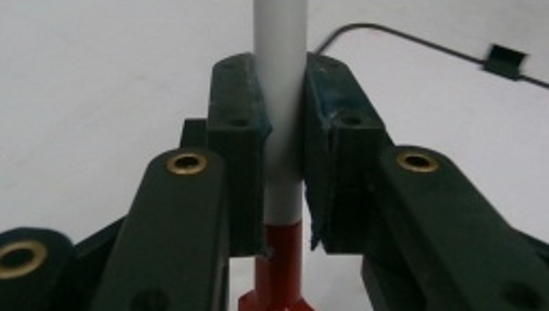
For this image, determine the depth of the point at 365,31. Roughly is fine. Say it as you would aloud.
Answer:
two hundred twenty-four millimetres
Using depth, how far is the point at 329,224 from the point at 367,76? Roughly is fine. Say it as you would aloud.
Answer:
one hundred twenty-six millimetres
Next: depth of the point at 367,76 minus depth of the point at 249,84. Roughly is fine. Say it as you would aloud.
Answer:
one hundred five millimetres
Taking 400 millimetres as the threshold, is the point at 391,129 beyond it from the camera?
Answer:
nope
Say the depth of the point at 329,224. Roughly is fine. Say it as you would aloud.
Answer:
eighty-six millimetres
